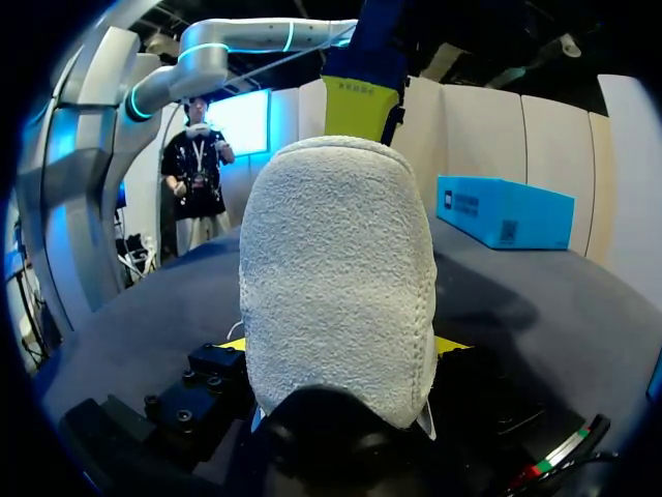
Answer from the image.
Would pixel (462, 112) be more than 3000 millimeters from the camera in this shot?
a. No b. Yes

a

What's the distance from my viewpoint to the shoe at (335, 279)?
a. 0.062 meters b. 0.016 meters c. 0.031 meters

a

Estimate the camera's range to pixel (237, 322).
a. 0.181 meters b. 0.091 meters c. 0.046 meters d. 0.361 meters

a

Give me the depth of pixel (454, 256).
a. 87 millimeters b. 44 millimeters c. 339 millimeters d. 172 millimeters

c

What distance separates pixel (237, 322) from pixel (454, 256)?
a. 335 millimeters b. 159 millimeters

a

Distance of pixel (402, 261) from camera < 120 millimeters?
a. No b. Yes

b

